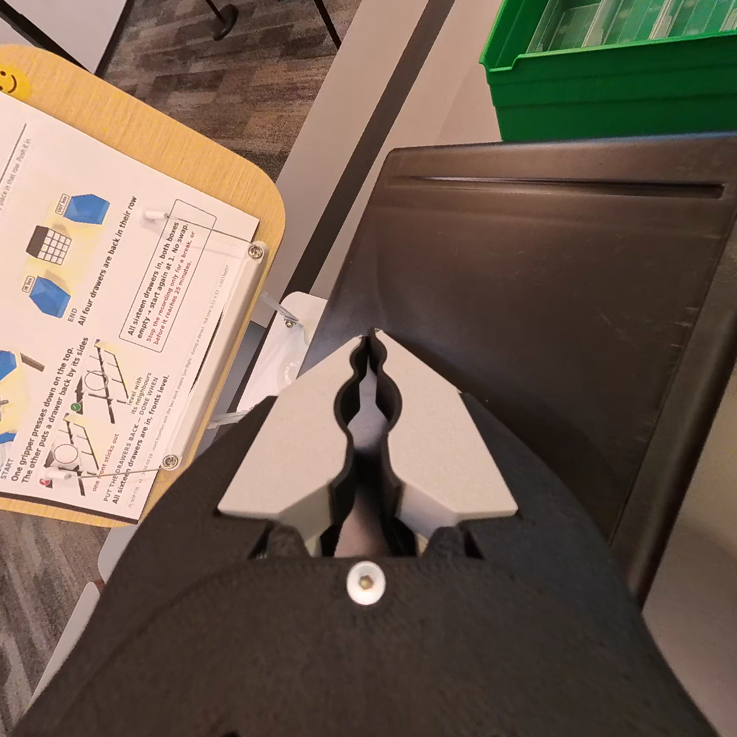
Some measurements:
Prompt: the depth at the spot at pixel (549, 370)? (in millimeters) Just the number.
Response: 115

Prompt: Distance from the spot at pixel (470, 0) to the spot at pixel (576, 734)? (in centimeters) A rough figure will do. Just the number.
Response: 70

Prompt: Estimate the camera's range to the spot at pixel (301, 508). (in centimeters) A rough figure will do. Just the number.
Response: 7

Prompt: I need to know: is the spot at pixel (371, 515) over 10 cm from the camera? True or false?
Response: True

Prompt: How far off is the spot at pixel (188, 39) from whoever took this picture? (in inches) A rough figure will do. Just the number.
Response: 94

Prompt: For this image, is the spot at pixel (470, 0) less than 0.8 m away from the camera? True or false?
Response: True

